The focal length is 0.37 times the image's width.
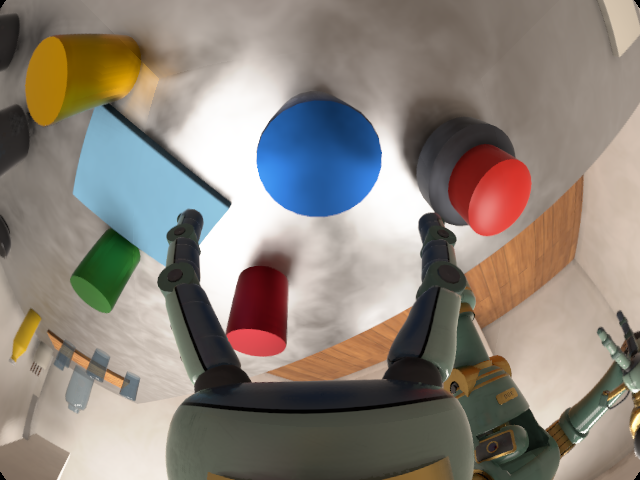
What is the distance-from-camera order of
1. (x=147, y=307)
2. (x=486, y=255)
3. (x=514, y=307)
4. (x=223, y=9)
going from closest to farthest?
(x=223, y=9) → (x=486, y=255) → (x=147, y=307) → (x=514, y=307)

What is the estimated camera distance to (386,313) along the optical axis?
0.351 meters

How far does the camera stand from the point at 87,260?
0.571 feet

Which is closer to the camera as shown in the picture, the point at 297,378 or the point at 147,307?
the point at 147,307

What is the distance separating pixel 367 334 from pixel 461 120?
2.336m

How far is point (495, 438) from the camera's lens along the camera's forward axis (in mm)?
231

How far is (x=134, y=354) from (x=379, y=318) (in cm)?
64.8

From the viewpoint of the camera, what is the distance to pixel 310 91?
15.5 cm

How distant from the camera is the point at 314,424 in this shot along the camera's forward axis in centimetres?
2.4

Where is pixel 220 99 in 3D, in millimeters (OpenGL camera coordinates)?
(-80, 113, -158)

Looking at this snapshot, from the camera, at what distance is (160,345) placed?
0.412 metres

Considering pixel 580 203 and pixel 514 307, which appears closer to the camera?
pixel 580 203

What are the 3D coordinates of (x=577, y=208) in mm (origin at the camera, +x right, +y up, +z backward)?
(2620, 320, -1379)

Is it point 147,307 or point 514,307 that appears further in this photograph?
point 514,307

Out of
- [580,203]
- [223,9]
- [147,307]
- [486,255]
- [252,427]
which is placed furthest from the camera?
[580,203]

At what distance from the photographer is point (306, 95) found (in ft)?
0.400

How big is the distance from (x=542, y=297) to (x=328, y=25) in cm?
360.2

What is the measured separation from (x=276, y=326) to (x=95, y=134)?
0.881 feet

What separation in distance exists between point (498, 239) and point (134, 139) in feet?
1.455

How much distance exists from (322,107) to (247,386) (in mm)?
107

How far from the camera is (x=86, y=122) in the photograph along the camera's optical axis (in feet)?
0.456

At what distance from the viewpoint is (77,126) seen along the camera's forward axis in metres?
0.138

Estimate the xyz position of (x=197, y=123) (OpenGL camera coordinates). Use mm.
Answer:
(-104, 99, -167)
